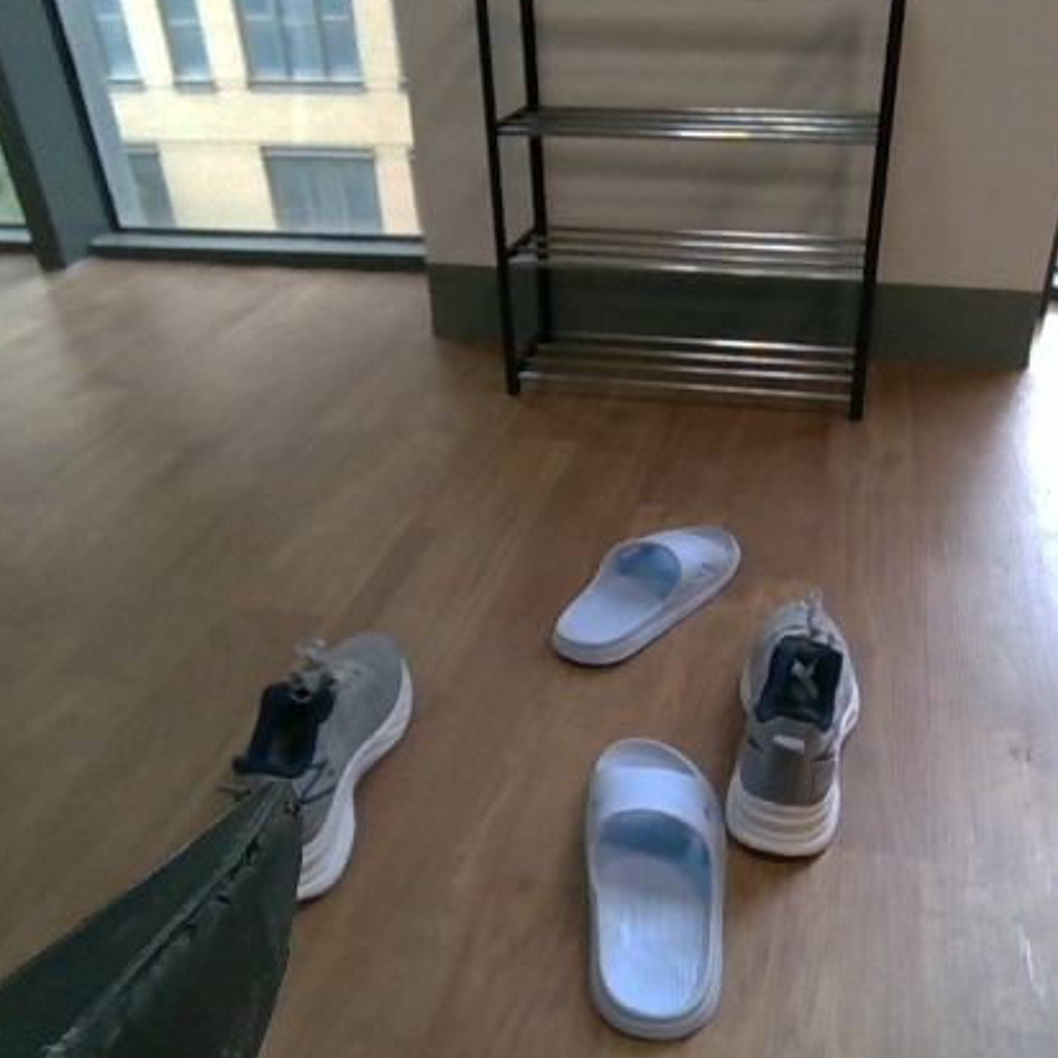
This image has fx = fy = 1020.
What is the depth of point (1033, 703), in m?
0.905
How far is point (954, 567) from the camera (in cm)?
110.0
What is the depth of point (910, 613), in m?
1.022
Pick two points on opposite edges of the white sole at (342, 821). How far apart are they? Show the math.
Real size: about 19.3 cm
Endpoints: (303, 901), (411, 683)
Apparent size = sqrt((411 - 303)^2 + (901 - 683)^2) = 243 px
